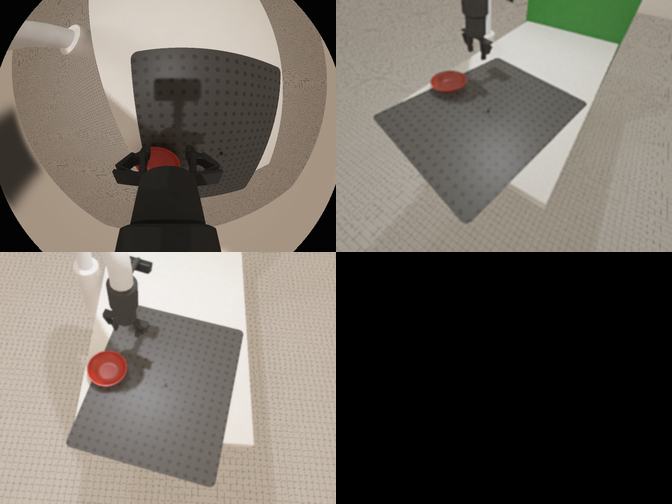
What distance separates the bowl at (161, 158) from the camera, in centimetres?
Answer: about 28.9 centimetres
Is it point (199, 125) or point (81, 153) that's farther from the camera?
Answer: point (81, 153)
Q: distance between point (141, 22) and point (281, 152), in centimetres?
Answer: about 242.1 centimetres
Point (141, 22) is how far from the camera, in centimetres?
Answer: about 15.9 centimetres
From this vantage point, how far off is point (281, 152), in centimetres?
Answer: about 118.7 centimetres
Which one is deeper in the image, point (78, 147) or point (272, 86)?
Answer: point (78, 147)
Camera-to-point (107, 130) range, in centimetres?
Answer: about 106.2 centimetres
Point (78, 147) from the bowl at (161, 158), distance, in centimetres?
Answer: about 156.7 centimetres
